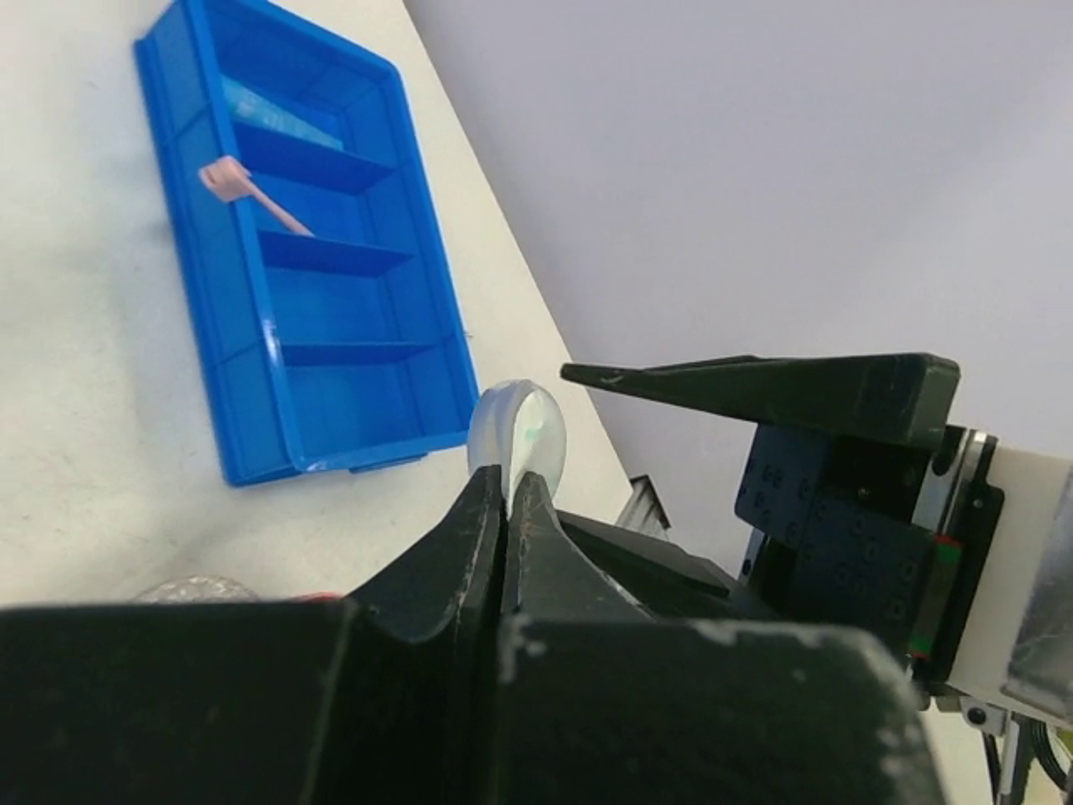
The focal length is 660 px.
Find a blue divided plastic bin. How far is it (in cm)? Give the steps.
Position in the image: (322, 406)
Edges: (180, 254), (429, 202)
Apparent size = √((429 − 180)² + (254 − 202)²) = 254 px
Physical size ≈ 20.8 cm
Distance = focal length × physical size ÷ apparent size = 660 × 20.8 ÷ 254 = 54.0 cm
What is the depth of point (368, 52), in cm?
56.0
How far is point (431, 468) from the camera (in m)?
0.623
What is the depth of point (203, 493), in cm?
43.9
